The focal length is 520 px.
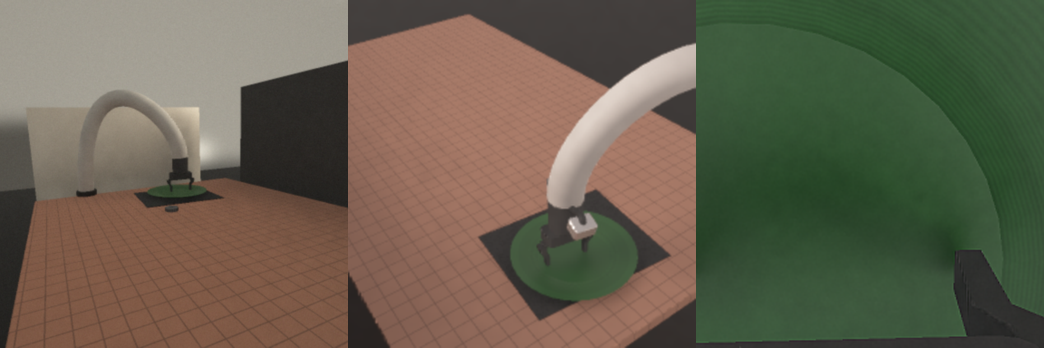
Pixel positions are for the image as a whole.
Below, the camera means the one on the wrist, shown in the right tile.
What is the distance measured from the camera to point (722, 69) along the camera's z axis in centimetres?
14.1

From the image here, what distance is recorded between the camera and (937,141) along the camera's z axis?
149 millimetres

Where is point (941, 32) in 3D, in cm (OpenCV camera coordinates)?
(1.9, -3.7, 13.5)

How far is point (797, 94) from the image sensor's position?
0.144 metres

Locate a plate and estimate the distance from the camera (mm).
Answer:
(812, 94), 144 mm

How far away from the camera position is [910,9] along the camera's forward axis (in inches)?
5.23

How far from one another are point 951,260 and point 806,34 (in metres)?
0.079

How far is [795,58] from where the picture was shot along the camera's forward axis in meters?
0.141

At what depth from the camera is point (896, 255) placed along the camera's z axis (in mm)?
160

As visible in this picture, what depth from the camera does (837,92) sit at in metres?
0.144

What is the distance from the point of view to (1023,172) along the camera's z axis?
0.150 metres

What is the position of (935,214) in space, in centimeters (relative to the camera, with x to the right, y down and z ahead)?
(1.9, 1.2, 15.6)
